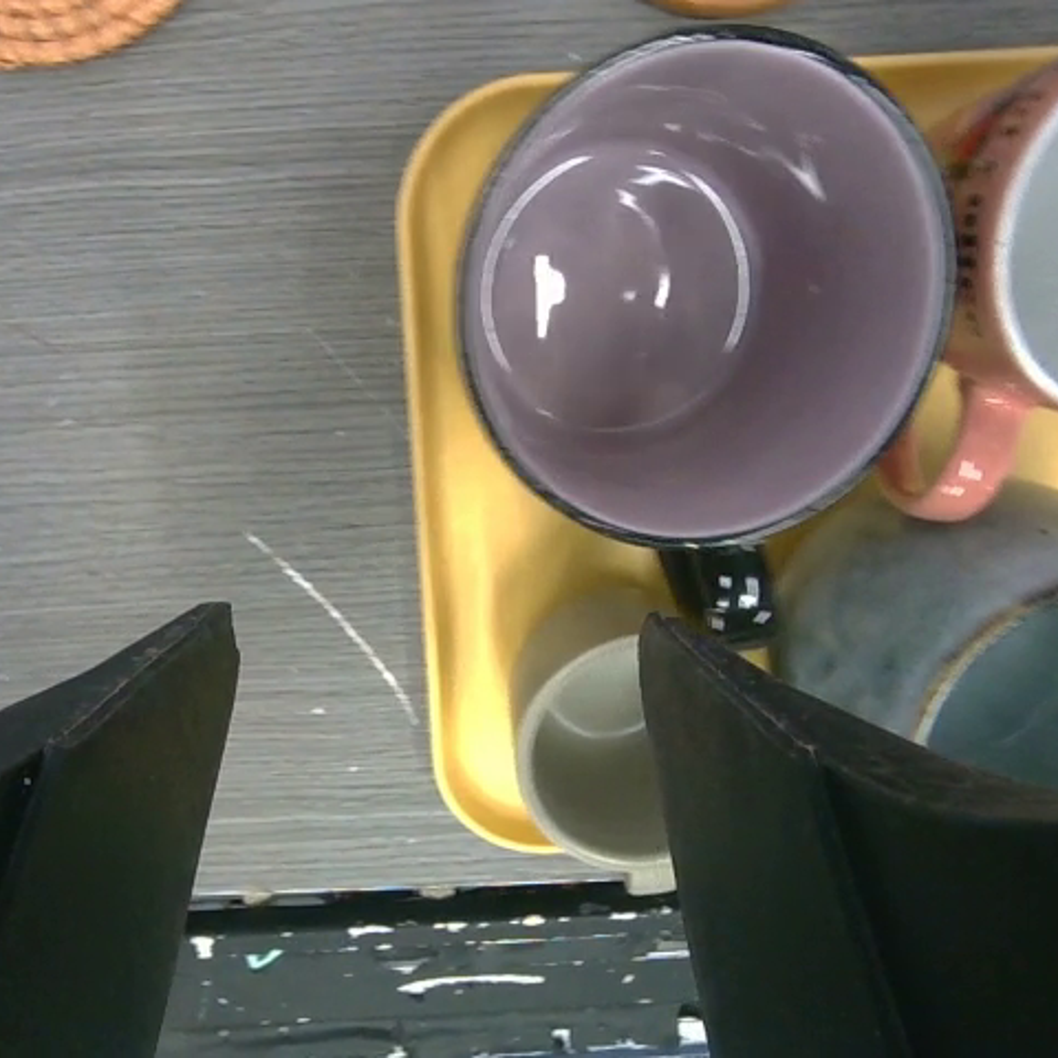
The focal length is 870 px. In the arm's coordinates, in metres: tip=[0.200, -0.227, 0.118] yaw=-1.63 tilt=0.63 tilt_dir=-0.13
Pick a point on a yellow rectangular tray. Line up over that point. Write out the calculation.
Yellow rectangular tray: pixel (444, 554)
Going straight down, the gripper lands at: (421, 509)
Offset right in the image ≈ 0.007 m
Offset up in the image ≈ -0.015 m
Image right, in the arm's axes = (cos(yaw), sin(yaw)) = (cos(-1.63), sin(-1.63)) = (-0.059, -0.998)
Image up, in the arm's axes = (-sin(yaw), cos(yaw)) = (0.998, -0.059)
Move = offset right · image right + offset up · image up = 0.007 · (-0.059, -0.998) + (-0.015) · (0.998, -0.059) = (-0.015, -0.006) m
Goal = tip + move = (0.200, -0.227) + (-0.015, -0.006) = (0.185, -0.233) m
Length of the move = √((-0.015)² + (-0.006)²) = 0.016 m
Lined up before the move (within 0.02 m)? 0.016 < 0.02, so yes
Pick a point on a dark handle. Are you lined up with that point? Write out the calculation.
Dark handle: pixel (717, 583)
Going straight down, the gripper lands at: (421, 509)
Offset right in the image ≈ 0.060 m
Offset up in the image ≈ -0.001 m
Image right, in the arm's axes = (cos(yaw), sin(yaw)) = (cos(-1.63), sin(-1.63)) = (-0.059, -0.998)
Image up, in the arm's axes = (-sin(yaw), cos(yaw)) = (0.998, -0.059)
Move = offset right · image right + offset up · image up = 0.060 · (-0.059, -0.998) + (-0.001) · (0.998, -0.059) = (-0.005, -0.060) m
Goal = tip + move = (0.200, -0.227) + (-0.005, -0.060) = (0.195, -0.287) m
Length of the move = √((-0.005)² + (-0.060)²) = 0.060 m
Lined up (within 0.02 m)? 0.060 ≥ 0.02, so no
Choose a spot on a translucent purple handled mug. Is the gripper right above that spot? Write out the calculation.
Translucent purple handled mug: pixel (702, 265)
Going straight down, the gripper lands at: (421, 509)
Offset right in the image ≈ 0.072 m
Offset up in the image ≈ 0.066 m
Image right, in the arm's axes = (cos(yaw), sin(yaw)) = (cos(-1.63), sin(-1.63)) = (-0.059, -0.998)
Image up, in the arm's axes = (-sin(yaw), cos(yaw)) = (0.998, -0.059)
Move = offset right · image right + offset up · image up = 0.072 · (-0.059, -0.998) + 0.066 · (0.998, -0.059) = (0.062, -0.076) m
Goal = tip + move = (0.200, -0.227) + (0.062, -0.076) = (0.262, -0.303) m
Length of the move = √(0.062² + (-0.076)²) = 0.098 m
Lined up (within 0.02 m)? 0.098 ≥ 0.02, so no
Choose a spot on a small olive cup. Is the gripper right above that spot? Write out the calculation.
Small olive cup: pixel (600, 761)
Going straight down, the gripper lands at: (421, 509)
Offset right in the image ≈ 0.051 m
Offset up in the image ≈ -0.072 m
Image right, in the arm's axes = (cos(yaw), sin(yaw)) = (cos(-1.63), sin(-1.63)) = (-0.059, -0.998)
Image up, in the arm's axes = (-sin(yaw), cos(yaw)) = (0.998, -0.059)
Move = offset right · image right + offset up · image up = 0.051 · (-0.059, -0.998) + (-0.072) · (0.998, -0.059) = (-0.075, -0.047) m
Goal = tip + move = (0.200, -0.227) + (-0.075, -0.047) = (0.125, -0.274) m
Length of the move = √((-0.075)² + (-0.047)²) = 0.089 m
Lined up (within 0.02 m)? 0.089 ≥ 0.02, so no
